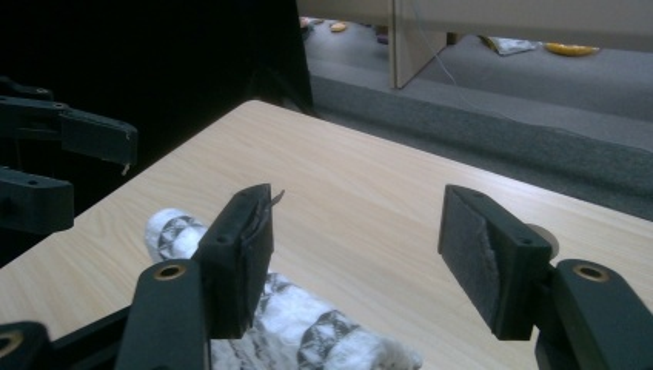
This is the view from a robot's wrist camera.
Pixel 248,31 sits 141.4 cm from the camera.
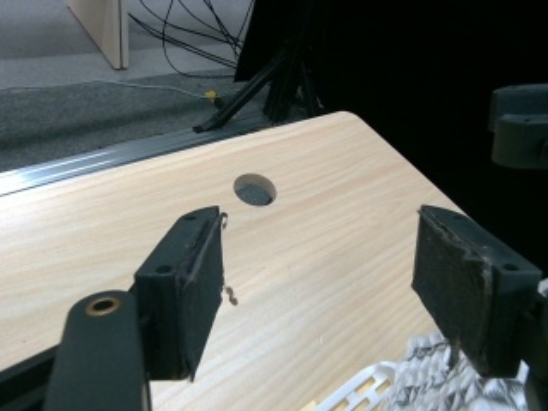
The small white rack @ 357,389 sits 29.0 cm from the camera.
